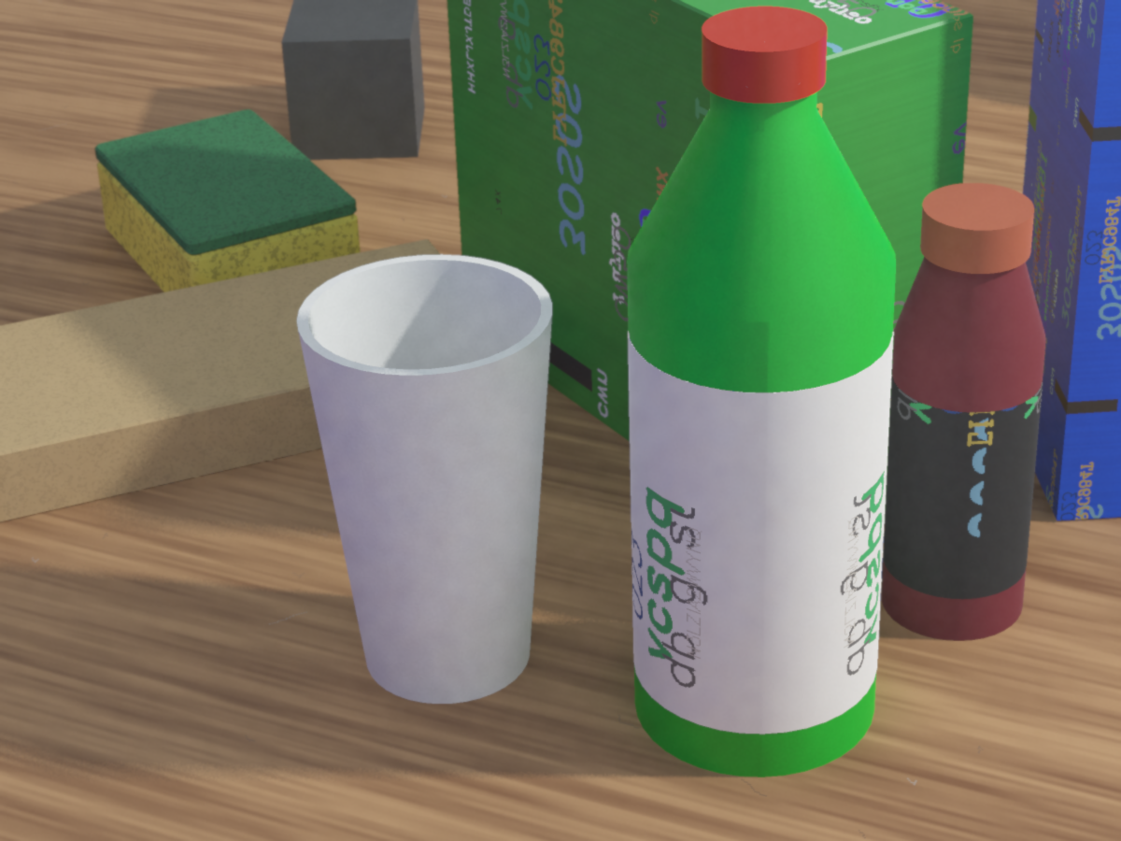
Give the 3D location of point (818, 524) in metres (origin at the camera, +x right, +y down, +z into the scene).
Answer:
(0.066, 0.027, 0.593)

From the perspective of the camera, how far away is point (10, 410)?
764 millimetres

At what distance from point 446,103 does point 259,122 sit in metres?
0.130

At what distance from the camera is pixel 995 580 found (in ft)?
2.210

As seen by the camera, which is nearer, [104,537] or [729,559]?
[729,559]

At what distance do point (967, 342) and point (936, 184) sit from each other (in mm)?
69

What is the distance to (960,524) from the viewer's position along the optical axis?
0.662m

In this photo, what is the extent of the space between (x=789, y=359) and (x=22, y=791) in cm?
24.4

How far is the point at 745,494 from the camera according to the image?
586mm

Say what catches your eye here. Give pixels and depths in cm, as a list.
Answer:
- bottle (759,420): 57.4 cm
- sponge (220,202): 87.0 cm

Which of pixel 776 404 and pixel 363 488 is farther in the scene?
pixel 363 488

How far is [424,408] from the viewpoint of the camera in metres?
0.603

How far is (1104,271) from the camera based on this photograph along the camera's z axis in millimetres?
690

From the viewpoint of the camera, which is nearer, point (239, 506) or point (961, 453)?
point (961, 453)

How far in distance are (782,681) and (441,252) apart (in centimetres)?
34.2

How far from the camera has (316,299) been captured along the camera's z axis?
635 mm

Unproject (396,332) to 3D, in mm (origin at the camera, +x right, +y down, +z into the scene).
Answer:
(-47, -25, 661)

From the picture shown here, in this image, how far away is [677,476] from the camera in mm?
592
